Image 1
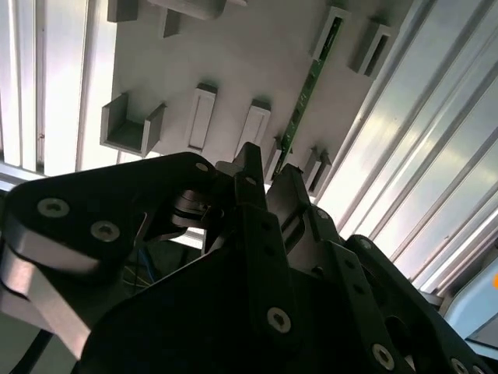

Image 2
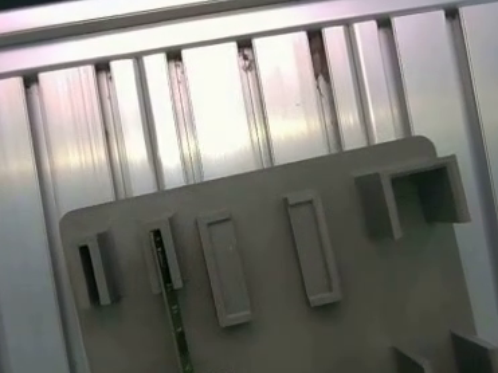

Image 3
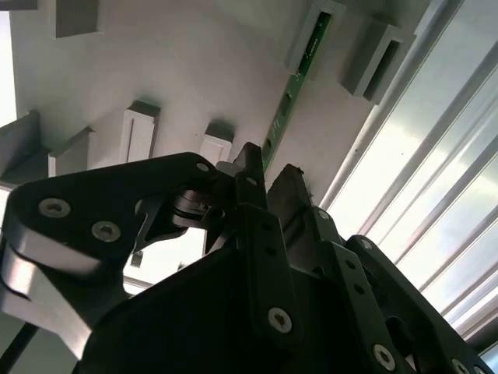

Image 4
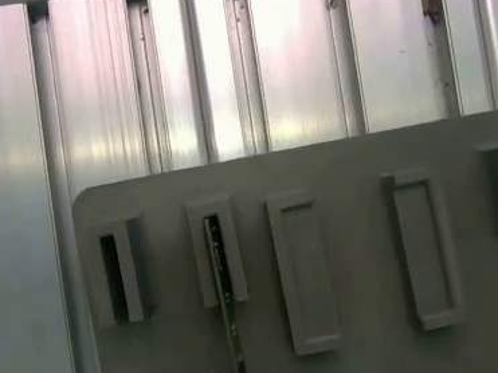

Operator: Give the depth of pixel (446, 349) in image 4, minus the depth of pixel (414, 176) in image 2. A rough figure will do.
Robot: -83 mm
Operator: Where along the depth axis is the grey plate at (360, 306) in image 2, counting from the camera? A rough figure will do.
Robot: Around 285 mm
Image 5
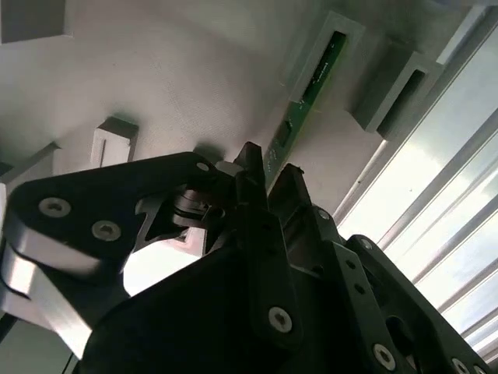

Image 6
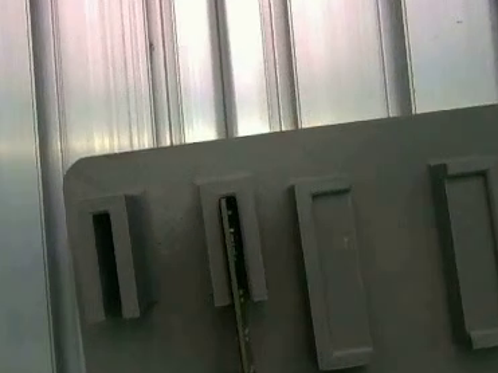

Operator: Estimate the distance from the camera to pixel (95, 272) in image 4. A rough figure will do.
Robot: Around 179 mm
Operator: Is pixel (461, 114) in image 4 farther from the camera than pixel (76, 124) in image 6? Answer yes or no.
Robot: Yes
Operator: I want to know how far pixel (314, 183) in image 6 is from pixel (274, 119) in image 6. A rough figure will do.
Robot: Around 31 mm
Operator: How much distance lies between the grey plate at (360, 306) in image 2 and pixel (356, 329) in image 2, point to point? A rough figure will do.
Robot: Around 12 mm
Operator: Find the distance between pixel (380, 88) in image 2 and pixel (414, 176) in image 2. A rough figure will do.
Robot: Around 53 mm
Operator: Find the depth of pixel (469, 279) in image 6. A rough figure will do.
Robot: Around 168 mm
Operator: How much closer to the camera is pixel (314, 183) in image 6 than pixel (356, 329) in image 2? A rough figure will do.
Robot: 119 mm
